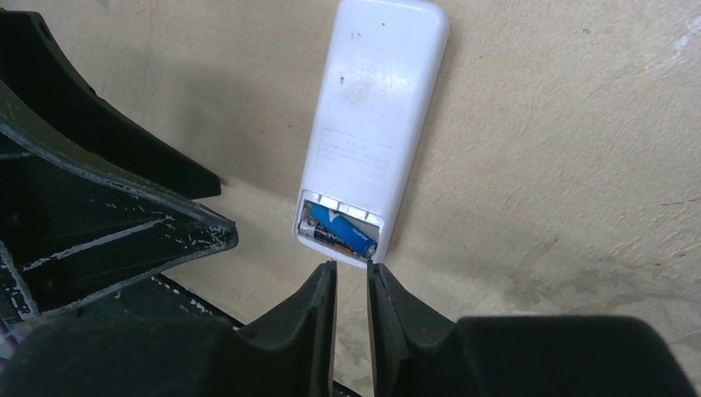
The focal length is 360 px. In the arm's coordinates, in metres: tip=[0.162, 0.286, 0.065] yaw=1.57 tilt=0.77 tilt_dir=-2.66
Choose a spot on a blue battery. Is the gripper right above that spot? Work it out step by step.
Blue battery: pixel (343, 229)
Going straight down, the gripper lands at: (384, 245)
Error right in the picture ≈ -0.021 m
Error up in the picture ≈ 0.007 m
Picture right, in the arm's axes = (cos(yaw), sin(yaw)) = (cos(1.57), sin(1.57)) = (0.001, 1.000)
Picture up, in the arm's axes = (-sin(yaw), cos(yaw)) = (-1.000, 0.001)
Move = error right * picture right + error up * picture up = -0.021 * (0.001, 1.000) + 0.007 * (-1.000, 0.001) = (-0.007, -0.021) m
Goal = tip + move = (0.162, 0.286) + (-0.007, -0.021) = (0.155, 0.265) m
Length of the move = sqrt((-0.007)^2 + (-0.021)^2) = 0.022 m
Lined up (within 0.02 m)? 0.022 >= 0.02, so no
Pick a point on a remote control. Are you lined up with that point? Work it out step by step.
Remote control: pixel (372, 107)
Going straight down, the gripper lands at: (384, 245)
Error right in the picture ≈ -0.005 m
Error up in the picture ≈ 0.067 m
Picture right, in the arm's axes = (cos(yaw), sin(yaw)) = (cos(1.57), sin(1.57)) = (0.001, 1.000)
Picture up, in the arm's axes = (-sin(yaw), cos(yaw)) = (-1.000, 0.001)
Move = error right * picture right + error up * picture up = -0.005 * (0.001, 1.000) + 0.067 * (-1.000, 0.001) = (-0.067, -0.005) m
Goal = tip + move = (0.162, 0.286) + (-0.067, -0.005) = (0.095, 0.281) m
Length of the move = sqrt((-0.067)^2 + (-0.005)^2) = 0.067 m
Lined up (within 0.02 m)? 0.067 >= 0.02, so no
